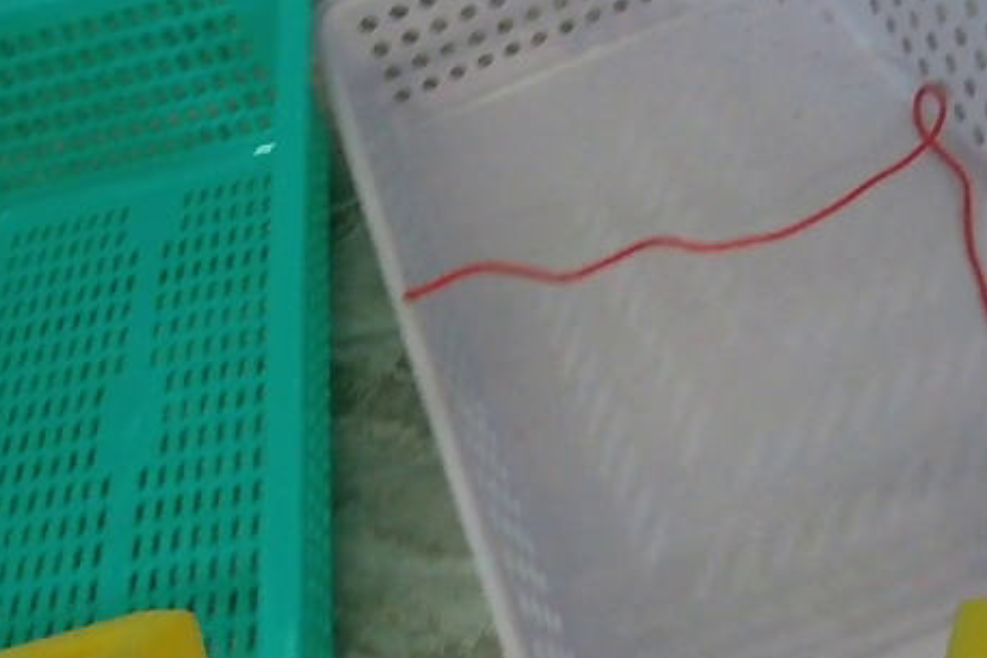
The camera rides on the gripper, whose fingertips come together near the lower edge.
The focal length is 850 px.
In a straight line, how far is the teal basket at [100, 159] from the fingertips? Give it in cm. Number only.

44.5

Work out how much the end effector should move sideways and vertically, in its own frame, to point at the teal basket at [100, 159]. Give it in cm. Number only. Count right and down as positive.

(-24.6, 3.6)

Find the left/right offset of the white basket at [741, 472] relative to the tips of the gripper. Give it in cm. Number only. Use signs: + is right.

6.7

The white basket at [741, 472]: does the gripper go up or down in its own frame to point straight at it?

down

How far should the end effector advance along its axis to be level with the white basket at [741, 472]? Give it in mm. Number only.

204

